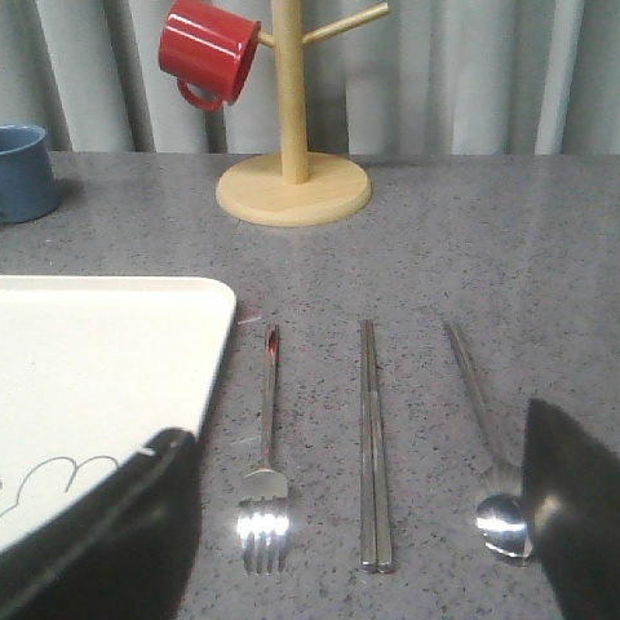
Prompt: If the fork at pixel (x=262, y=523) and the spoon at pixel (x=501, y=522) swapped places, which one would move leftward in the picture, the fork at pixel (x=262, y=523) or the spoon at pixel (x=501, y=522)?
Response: the spoon

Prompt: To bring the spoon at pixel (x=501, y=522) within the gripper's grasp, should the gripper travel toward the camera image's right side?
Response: yes

